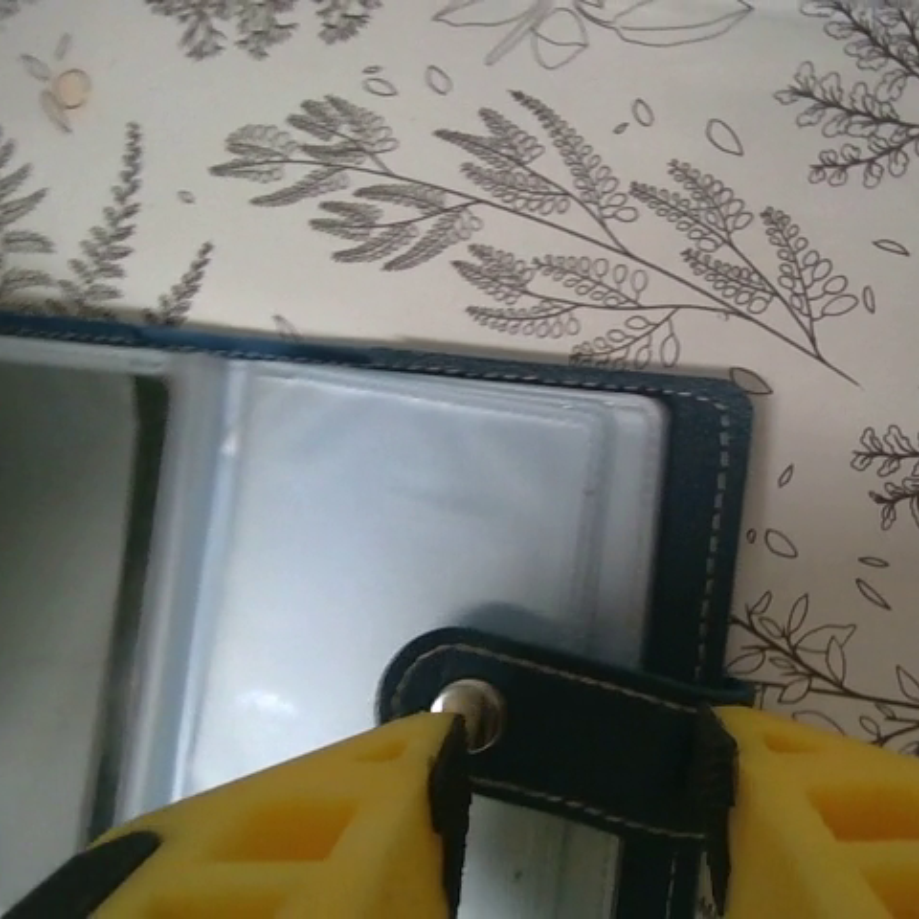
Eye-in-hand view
finger alignment to the snap strap @ x=569, y=718 = left 0.2 cm, up 0.0 cm
